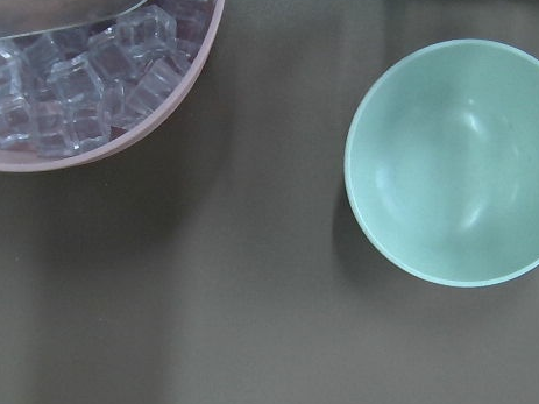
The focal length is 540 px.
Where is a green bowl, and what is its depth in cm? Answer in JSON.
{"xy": [467, 157], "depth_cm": 34.4}
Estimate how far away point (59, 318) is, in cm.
35.2
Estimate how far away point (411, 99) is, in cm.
32.5
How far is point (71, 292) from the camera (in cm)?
35.2
